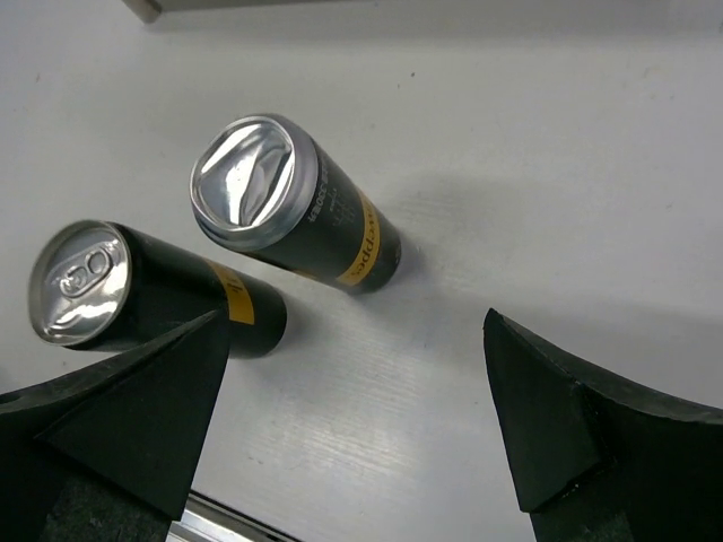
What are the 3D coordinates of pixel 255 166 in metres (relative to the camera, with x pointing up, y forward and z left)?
(0.039, 0.167, 0.044)

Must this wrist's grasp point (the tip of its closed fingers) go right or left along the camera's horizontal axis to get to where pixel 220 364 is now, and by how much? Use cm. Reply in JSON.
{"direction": "left", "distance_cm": 4.3}

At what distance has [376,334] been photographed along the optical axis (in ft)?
0.948

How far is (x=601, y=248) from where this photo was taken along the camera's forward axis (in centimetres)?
25.9

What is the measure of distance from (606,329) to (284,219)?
0.631 ft

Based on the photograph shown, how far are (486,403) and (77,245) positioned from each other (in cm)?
22.4

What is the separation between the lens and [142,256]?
7.33 inches

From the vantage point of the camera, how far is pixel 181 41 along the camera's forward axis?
0.414 metres

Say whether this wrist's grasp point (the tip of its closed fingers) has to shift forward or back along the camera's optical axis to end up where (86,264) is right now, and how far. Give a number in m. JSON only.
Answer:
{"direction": "forward", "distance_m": 0.035}

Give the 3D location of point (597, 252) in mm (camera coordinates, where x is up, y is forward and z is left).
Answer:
(10, 259, -132)

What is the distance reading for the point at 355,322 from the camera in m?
0.295

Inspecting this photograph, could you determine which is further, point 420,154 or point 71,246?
point 420,154

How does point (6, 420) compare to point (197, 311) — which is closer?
point (6, 420)

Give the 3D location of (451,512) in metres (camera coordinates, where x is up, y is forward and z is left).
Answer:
(-0.138, 0.250, -0.045)

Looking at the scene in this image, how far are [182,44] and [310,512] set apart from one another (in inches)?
16.23

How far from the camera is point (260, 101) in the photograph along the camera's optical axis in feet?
1.196

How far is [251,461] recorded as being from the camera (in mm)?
295

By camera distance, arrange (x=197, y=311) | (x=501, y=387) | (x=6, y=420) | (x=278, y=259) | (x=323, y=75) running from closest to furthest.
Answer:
(x=6, y=420) → (x=501, y=387) → (x=278, y=259) → (x=197, y=311) → (x=323, y=75)

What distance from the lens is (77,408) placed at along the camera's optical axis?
2.94 inches

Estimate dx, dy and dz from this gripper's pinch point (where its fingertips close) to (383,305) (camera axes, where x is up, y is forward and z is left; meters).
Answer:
(-0.006, 0.143, -0.013)

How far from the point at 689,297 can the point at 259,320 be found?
0.802ft

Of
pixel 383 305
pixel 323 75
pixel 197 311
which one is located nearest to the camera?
pixel 197 311

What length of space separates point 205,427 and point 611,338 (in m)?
0.217

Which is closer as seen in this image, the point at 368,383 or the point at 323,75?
the point at 368,383

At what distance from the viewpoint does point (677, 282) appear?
242mm

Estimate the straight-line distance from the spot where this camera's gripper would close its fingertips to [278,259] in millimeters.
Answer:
52

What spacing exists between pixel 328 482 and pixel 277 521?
1.68 inches
